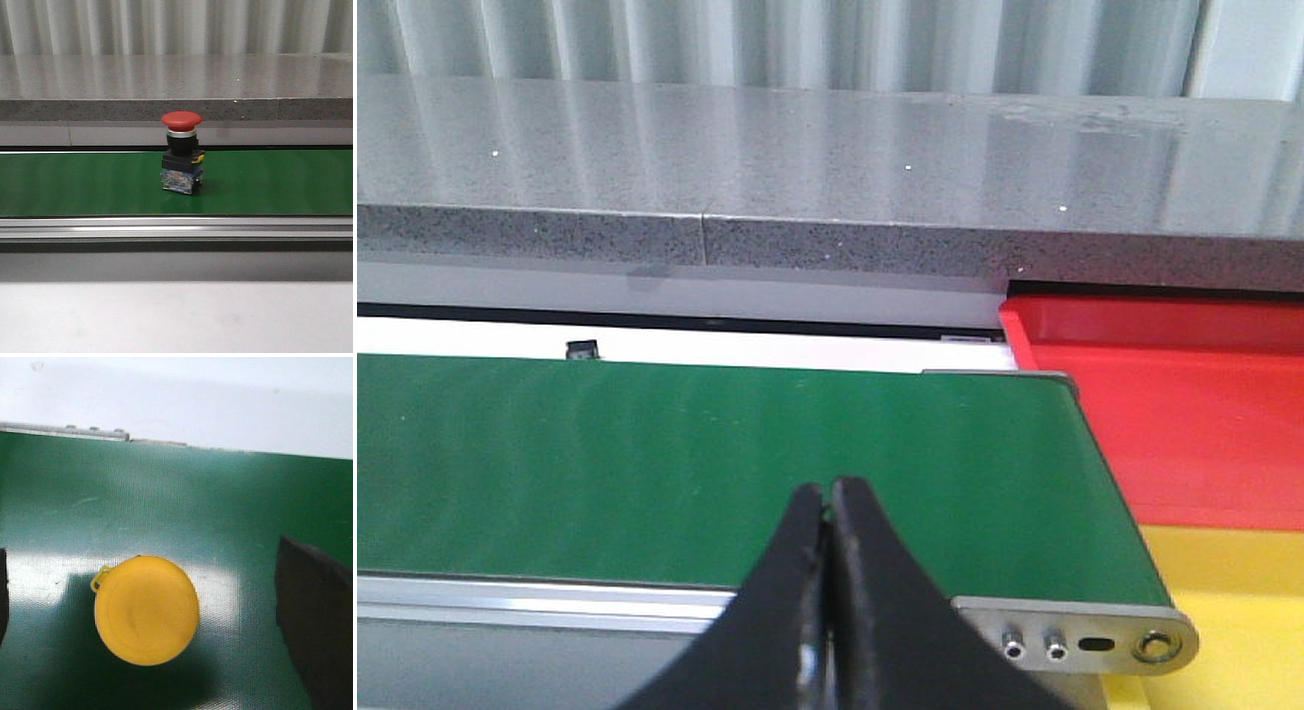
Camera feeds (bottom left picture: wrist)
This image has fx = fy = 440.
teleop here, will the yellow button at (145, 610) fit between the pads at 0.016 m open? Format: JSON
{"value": false}
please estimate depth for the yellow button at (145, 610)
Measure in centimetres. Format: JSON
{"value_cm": 14.2}
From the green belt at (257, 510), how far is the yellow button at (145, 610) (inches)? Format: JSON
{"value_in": 4.7}
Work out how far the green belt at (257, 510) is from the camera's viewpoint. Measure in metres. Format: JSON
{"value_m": 0.241}
